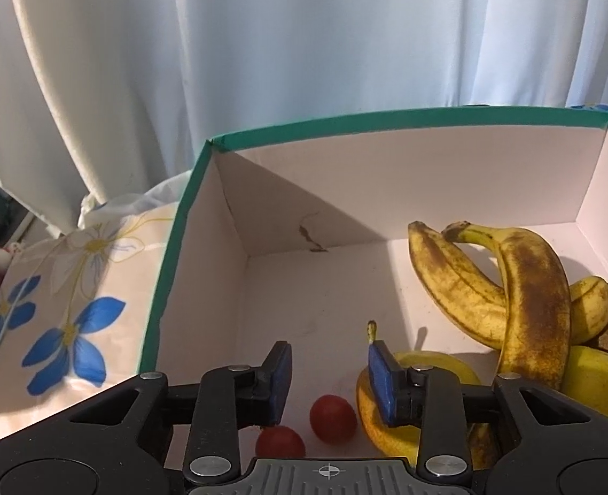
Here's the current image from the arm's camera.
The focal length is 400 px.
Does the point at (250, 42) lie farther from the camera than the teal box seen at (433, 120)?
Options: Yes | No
Yes
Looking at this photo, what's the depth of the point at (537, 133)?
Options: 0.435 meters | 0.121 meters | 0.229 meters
0.229 meters
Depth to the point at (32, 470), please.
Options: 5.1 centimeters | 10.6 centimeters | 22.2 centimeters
5.1 centimeters
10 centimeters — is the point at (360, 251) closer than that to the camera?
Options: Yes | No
No
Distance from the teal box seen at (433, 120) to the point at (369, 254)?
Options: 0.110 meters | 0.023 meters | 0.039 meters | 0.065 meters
0.110 meters
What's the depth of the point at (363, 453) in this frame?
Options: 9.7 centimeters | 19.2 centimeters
19.2 centimeters
